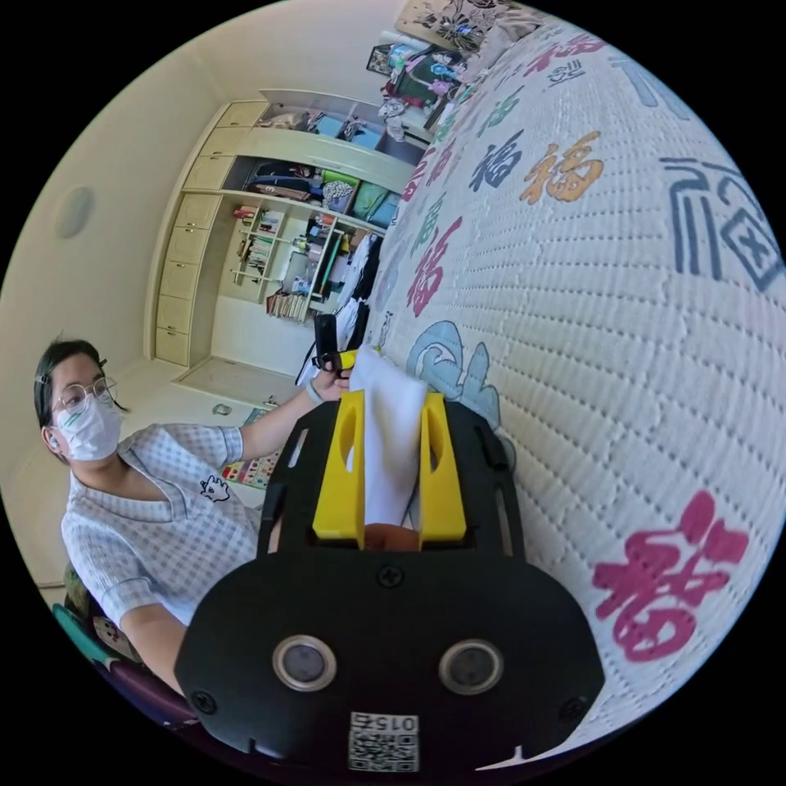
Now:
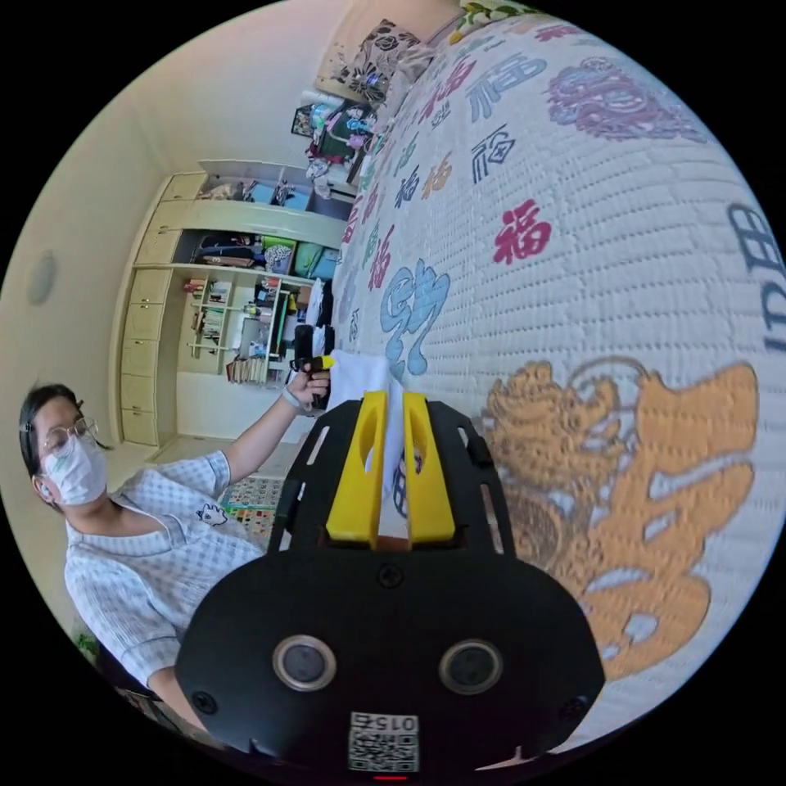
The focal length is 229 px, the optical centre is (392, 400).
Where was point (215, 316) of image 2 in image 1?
[263, 245]
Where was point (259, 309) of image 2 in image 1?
[309, 245]
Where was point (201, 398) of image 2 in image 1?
[238, 325]
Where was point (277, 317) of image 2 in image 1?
[327, 257]
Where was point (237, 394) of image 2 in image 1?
[274, 326]
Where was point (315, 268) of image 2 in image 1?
[375, 212]
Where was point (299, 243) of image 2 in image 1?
[362, 183]
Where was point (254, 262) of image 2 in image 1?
[310, 196]
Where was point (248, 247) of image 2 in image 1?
[306, 180]
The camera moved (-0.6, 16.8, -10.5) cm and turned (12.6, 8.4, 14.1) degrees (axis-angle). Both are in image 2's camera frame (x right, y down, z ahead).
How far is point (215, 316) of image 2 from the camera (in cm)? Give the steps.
Match in image 1: (263, 245)
Lens distortion: too large to triangulate
Estimated depth ≈ 270.8 cm
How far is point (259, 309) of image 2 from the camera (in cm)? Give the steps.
Match in image 1: (309, 245)
Lens distortion: too large to triangulate
Estimated depth ≈ 273.0 cm
